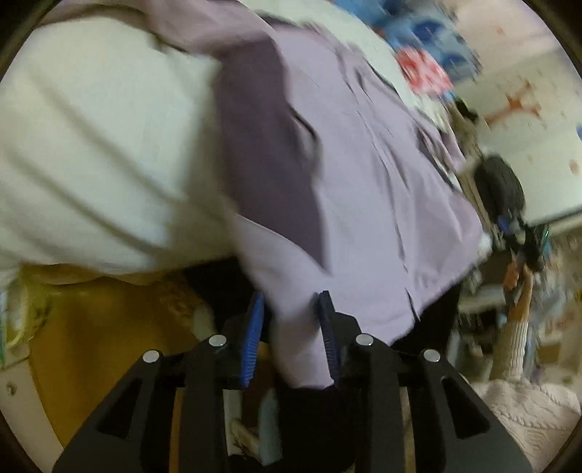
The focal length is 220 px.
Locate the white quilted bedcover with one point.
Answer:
(90, 146)

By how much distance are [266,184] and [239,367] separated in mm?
88

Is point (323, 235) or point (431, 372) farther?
point (323, 235)

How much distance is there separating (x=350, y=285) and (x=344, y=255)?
18 millimetres

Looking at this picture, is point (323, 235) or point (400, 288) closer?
point (323, 235)

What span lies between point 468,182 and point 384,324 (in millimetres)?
938

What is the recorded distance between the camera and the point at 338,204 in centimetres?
13.2

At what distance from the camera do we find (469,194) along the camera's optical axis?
2.333ft

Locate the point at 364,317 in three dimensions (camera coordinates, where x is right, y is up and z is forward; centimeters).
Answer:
(4.6, -4.6, 13.2)

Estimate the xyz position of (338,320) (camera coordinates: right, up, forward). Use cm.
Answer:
(1.9, -3.1, 8.7)

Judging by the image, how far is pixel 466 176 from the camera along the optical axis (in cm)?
70.0

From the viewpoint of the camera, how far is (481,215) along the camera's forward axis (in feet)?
2.24

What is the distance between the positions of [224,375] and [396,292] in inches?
5.39

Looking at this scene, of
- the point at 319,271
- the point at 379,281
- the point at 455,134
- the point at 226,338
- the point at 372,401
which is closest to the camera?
the point at 372,401

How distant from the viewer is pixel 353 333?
80 millimetres

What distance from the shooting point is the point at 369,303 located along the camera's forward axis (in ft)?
0.45

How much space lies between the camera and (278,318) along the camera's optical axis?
0.11m

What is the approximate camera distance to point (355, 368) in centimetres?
6.5

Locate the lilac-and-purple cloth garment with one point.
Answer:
(364, 189)
